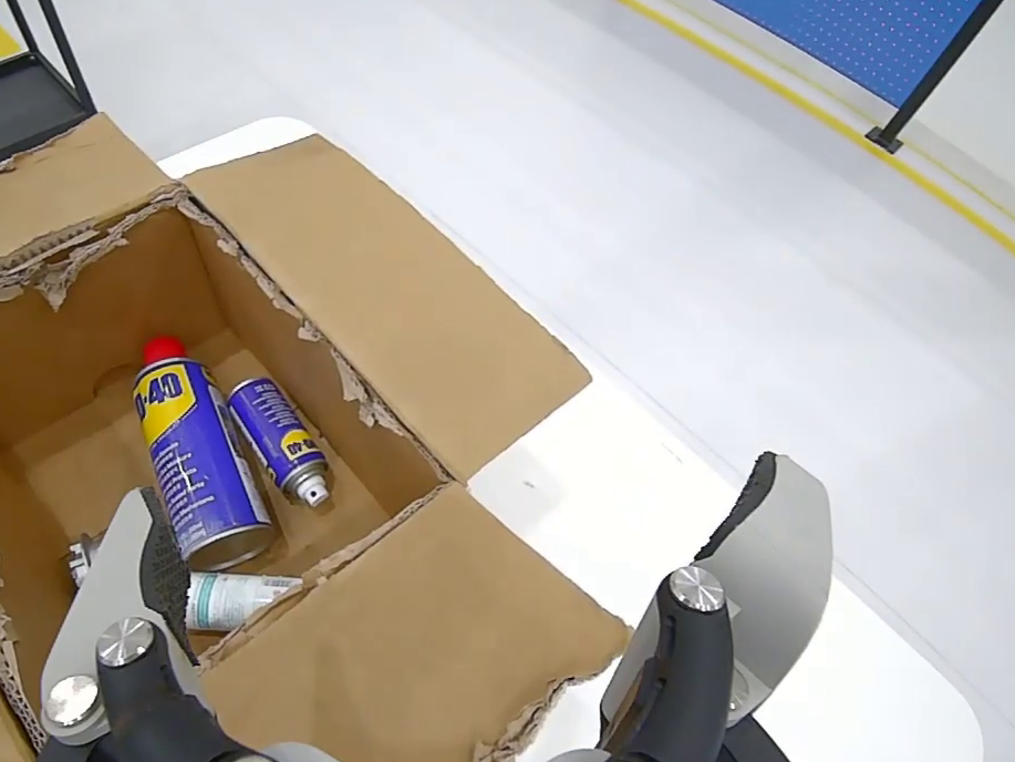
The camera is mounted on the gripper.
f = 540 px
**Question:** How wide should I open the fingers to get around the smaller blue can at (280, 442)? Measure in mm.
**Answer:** A gripper closing on the smaller blue can at (280, 442) needs an opening of about 44 mm.

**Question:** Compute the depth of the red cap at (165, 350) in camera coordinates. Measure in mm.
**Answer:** From the lens, the red cap at (165, 350) is about 443 mm away.

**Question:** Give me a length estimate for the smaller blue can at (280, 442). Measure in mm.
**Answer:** The object referred to as the smaller blue can at (280, 442) is roughly 119 mm long.

